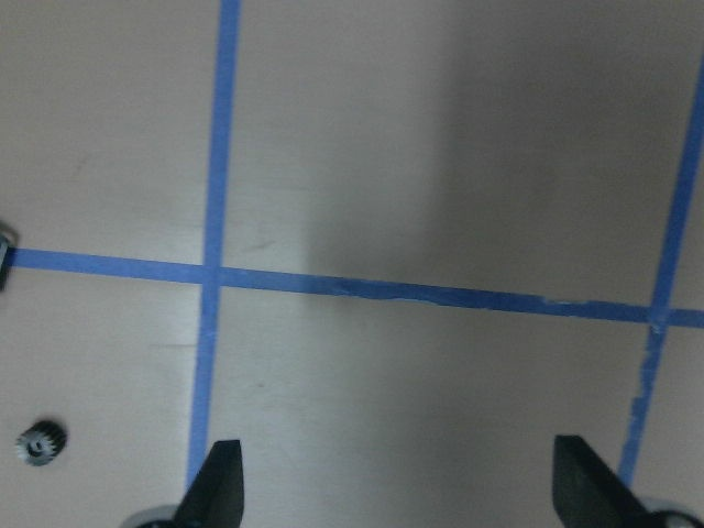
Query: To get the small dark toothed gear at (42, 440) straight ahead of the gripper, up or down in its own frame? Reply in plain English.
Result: In gripper coordinates, pointing straight at the small dark toothed gear at (42, 440) requires the gripper to move down.
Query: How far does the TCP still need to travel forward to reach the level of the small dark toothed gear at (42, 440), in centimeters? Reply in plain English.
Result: The small dark toothed gear at (42, 440) lies ahead of the gripper tips, along the gripper axis, by 11.3 centimeters.
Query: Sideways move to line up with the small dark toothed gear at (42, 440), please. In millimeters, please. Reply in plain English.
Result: The left-right offset of the small dark toothed gear at (42, 440) with respect to the end effector is 186 millimeters to the left.
